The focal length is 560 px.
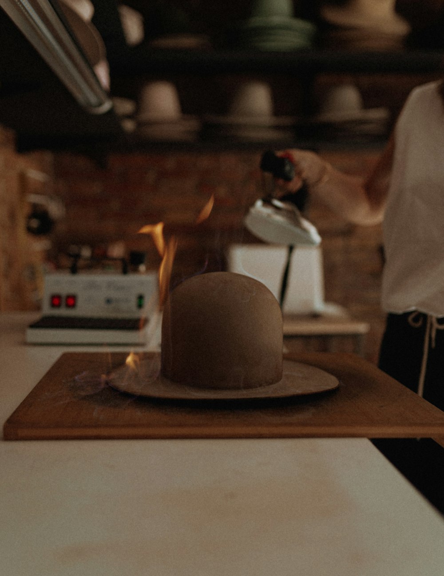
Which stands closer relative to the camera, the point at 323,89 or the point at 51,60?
the point at 51,60

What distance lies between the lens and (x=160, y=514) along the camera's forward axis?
470 millimetres

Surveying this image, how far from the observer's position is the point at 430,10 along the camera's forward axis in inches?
108

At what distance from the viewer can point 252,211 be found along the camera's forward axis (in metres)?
1.00

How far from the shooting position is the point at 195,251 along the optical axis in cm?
295

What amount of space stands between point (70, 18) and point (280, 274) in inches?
65.5

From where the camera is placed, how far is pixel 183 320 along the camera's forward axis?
755mm

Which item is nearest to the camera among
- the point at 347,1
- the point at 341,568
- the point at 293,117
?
the point at 341,568

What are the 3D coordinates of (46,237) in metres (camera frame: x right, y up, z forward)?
(-0.83, 0.24, 2.61)

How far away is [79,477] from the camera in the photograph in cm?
55

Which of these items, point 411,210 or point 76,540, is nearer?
point 76,540

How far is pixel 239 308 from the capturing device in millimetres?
744

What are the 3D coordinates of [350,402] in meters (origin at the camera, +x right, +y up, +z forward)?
(0.17, -0.15, 0.74)

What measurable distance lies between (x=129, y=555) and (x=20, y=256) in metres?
1.88

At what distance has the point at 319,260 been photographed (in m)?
2.74

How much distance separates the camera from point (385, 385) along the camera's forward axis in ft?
2.70

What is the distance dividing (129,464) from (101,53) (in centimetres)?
111

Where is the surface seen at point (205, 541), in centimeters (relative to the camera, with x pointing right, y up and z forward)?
(-1, -19, 43)

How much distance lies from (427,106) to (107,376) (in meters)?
0.93

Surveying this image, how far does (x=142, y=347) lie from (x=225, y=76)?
192 cm

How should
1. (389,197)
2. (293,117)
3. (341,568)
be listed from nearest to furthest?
(341,568)
(389,197)
(293,117)

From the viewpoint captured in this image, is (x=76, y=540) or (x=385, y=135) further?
(x=385, y=135)

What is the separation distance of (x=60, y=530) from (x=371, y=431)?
0.36 m
